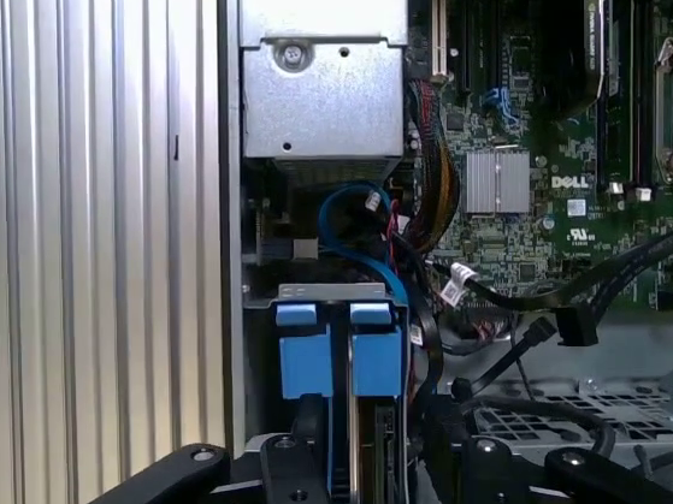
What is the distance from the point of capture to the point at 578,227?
335 mm

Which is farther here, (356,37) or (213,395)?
(213,395)

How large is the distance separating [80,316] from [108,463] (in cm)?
11.2

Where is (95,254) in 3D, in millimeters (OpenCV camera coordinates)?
(-177, 2, 348)

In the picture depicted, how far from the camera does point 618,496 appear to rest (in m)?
0.092

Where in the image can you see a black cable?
(578, 319)

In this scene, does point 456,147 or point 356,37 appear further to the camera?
point 456,147

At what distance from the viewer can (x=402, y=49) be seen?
0.188 metres

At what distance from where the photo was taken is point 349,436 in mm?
204

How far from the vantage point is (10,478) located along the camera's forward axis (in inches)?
13.61

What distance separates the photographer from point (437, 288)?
26.6 cm

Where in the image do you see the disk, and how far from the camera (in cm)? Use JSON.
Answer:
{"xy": [377, 354], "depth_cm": 19.7}

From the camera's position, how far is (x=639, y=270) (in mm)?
198

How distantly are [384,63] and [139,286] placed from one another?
9.89 inches

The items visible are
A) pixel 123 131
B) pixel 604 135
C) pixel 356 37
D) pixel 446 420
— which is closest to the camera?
pixel 446 420

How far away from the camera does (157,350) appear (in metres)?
0.350

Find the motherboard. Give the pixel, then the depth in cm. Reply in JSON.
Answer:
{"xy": [530, 126], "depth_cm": 33.3}

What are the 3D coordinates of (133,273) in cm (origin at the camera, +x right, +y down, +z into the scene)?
(-15.0, 1.6, 34.9)

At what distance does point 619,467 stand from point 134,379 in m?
0.329

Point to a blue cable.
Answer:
[324, 221]

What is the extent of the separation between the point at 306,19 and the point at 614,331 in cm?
31.0
